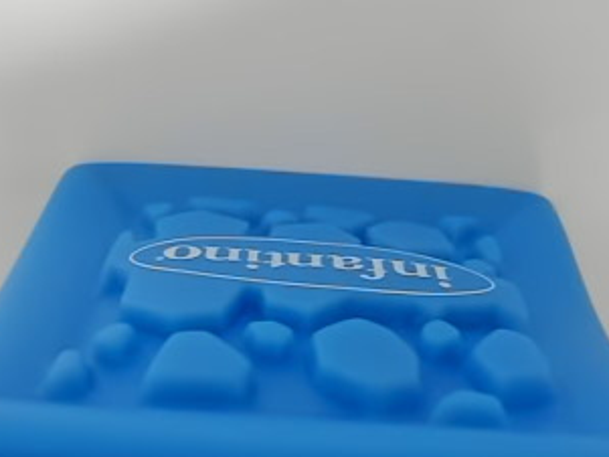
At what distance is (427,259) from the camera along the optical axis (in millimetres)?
96

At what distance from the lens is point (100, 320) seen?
8.3 cm

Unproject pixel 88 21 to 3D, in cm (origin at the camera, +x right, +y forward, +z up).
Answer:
(-2.3, 10.9, 2.2)

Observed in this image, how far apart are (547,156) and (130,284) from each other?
5.1 centimetres

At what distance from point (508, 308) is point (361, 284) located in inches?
0.50

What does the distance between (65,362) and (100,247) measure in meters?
0.020

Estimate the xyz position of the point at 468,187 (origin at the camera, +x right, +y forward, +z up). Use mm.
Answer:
(18, 112, 5)

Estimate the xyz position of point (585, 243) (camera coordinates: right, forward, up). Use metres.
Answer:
(0.032, 0.117, -0.002)

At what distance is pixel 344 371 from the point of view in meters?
0.077

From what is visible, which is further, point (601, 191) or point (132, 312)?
point (601, 191)

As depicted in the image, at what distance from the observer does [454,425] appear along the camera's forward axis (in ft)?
0.245

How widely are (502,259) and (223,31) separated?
3.8cm

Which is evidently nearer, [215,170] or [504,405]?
[504,405]

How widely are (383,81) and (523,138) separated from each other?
0.055ft

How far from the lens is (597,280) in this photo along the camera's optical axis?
0.119 meters

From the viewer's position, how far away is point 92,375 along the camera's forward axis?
0.077 metres

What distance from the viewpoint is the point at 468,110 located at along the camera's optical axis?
4.39 inches

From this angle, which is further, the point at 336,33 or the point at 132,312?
the point at 336,33

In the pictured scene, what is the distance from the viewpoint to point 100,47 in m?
0.110

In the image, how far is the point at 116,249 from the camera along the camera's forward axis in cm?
9.3
